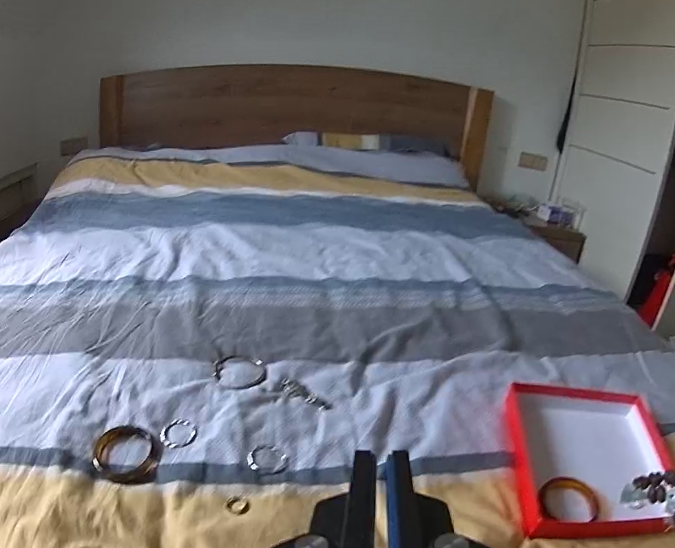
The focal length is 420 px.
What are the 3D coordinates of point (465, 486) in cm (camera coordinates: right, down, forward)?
(13.0, 21.4, 37.7)

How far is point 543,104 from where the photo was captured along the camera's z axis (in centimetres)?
192.5

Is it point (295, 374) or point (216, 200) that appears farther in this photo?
point (216, 200)

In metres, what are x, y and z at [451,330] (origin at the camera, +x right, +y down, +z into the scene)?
(0.180, 0.087, 0.650)

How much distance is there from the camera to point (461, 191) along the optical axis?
164.0 cm

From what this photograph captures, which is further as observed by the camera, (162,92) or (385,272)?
(162,92)

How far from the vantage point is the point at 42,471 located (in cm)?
32.7

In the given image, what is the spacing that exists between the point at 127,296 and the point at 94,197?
791 millimetres

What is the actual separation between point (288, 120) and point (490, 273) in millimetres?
1297

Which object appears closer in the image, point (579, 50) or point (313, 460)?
point (313, 460)

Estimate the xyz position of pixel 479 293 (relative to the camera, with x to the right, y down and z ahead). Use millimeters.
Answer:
(268, 33, 770)

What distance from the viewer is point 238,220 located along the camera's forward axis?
1.105 m

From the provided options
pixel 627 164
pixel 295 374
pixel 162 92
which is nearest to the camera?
pixel 295 374

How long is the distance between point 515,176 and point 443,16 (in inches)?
36.62

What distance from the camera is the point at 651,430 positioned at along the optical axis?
1.327 feet

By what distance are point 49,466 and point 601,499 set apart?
0.609 m

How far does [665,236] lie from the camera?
1415mm

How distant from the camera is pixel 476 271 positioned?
0.901 meters

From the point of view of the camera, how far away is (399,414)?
0.474 m

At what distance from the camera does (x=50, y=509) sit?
11.28 inches

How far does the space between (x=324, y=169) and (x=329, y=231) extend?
63.5 centimetres

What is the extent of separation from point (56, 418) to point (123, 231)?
0.708 metres

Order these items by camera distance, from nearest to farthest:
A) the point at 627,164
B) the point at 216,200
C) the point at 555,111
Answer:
1. the point at 216,200
2. the point at 627,164
3. the point at 555,111
